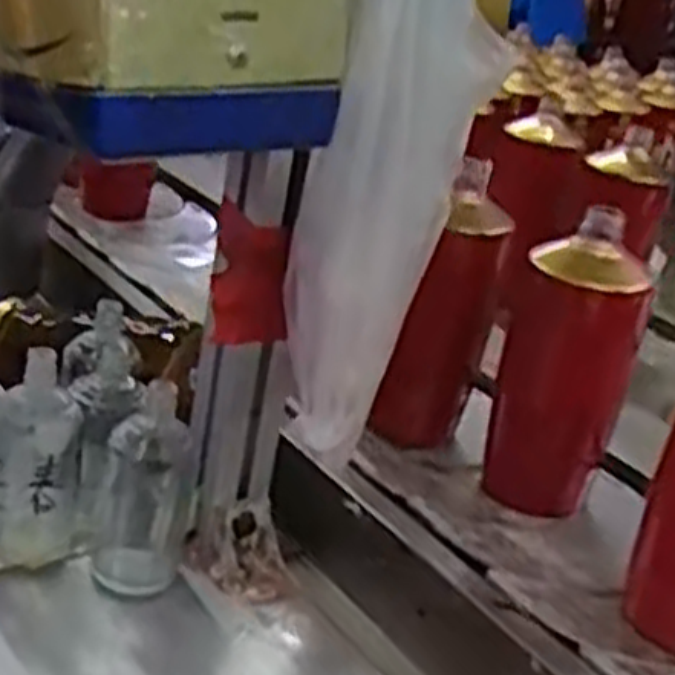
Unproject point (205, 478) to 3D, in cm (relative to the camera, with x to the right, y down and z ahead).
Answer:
(-7.9, 8.4, 66.0)

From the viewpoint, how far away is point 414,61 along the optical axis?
490mm

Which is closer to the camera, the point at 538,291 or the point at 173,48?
the point at 173,48

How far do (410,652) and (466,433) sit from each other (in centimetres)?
20.2

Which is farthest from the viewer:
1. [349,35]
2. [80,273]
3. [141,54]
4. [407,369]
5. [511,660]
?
[80,273]

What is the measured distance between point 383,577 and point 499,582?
0.225 ft

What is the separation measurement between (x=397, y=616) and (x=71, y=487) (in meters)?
0.207

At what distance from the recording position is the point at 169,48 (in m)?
0.481

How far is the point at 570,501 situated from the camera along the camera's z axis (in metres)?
0.754

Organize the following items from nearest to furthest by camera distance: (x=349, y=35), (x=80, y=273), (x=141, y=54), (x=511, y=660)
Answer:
(x=141, y=54), (x=349, y=35), (x=511, y=660), (x=80, y=273)

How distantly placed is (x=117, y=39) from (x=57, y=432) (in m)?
0.234

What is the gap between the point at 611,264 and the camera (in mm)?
694

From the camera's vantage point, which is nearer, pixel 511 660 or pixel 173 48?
pixel 173 48

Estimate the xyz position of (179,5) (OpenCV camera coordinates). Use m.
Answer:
(-0.067, -0.140, 0.470)

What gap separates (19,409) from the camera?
59.5cm

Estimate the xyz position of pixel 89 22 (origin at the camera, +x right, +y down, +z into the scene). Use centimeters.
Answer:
(-10.4, -13.2, 46.5)

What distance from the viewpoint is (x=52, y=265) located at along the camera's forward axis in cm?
101.0

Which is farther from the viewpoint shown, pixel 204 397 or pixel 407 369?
pixel 407 369

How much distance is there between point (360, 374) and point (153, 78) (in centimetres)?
16.0

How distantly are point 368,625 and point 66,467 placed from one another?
8.07 inches

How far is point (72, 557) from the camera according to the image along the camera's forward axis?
2.088ft

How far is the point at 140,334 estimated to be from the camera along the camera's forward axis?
0.717 m

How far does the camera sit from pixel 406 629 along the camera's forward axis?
65.7 centimetres
